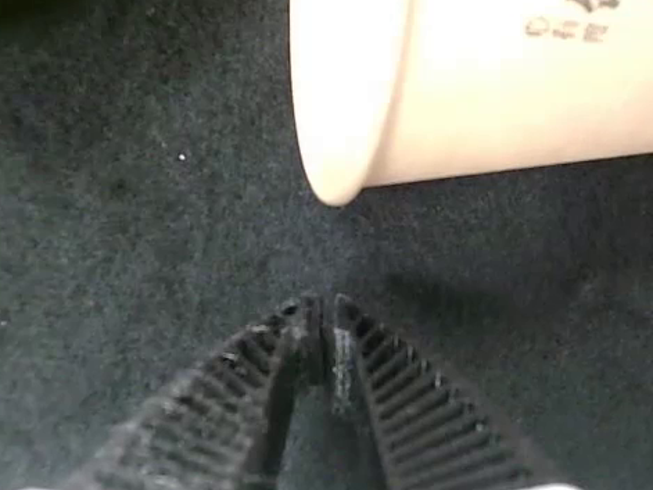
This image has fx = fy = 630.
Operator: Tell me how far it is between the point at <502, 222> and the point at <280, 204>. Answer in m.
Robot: 0.053 m.
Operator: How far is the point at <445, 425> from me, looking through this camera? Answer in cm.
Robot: 9.4 cm.
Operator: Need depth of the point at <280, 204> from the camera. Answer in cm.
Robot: 14.7 cm.
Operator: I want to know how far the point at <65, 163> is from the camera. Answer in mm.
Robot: 145 mm.
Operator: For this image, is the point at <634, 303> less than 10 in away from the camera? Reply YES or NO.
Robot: YES.
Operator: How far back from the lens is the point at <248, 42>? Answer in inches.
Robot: 5.8 in.
